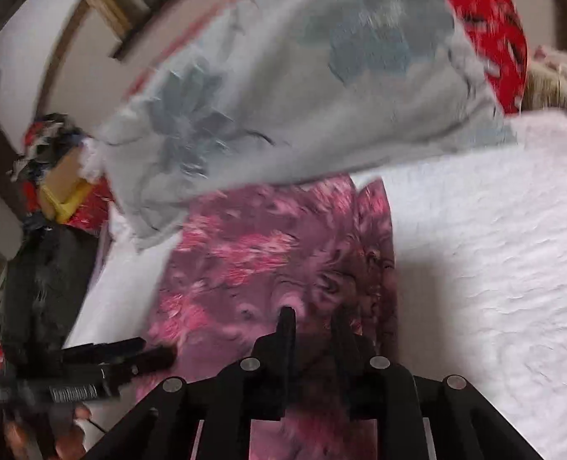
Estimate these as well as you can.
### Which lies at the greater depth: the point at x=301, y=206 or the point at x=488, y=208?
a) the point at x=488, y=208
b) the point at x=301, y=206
b

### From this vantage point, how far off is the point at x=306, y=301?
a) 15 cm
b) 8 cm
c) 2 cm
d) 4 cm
a

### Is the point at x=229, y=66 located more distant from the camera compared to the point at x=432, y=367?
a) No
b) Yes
b

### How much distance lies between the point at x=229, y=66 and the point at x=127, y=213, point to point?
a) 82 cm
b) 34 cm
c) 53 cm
b

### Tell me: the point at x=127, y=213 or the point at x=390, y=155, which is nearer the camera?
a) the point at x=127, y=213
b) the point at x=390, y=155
b

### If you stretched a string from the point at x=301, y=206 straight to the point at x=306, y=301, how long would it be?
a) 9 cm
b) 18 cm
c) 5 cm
a

